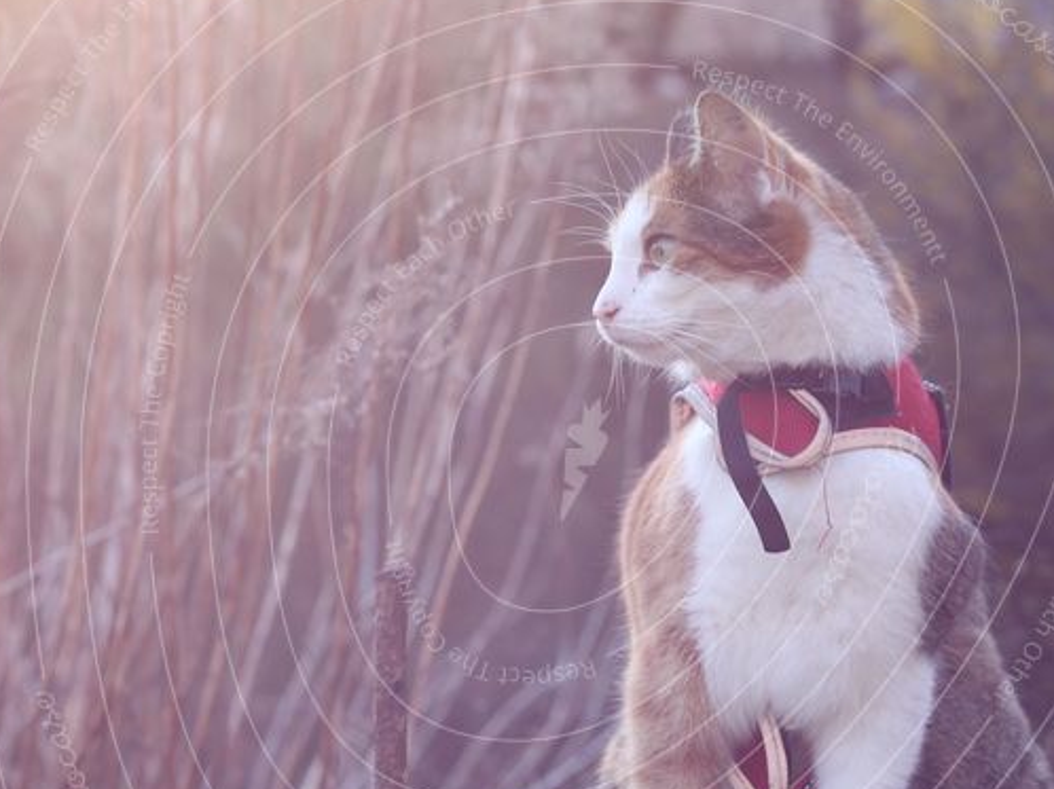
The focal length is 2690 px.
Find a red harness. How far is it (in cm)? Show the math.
Pixel: (818, 426)
Opposite edges: (718, 443), (945, 405)
Apparent size = √((945 - 718)² + (443 - 405)²) = 230 px
Real size ≈ 10.1 cm
Distance from the camera = focal length × real size / apparent size = 2690 × 10.1 / 230 = 118.1 cm
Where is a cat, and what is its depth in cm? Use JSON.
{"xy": [803, 606], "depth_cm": 118.1}
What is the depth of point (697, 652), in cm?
120.5
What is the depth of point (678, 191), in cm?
122.7
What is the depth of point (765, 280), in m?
1.21
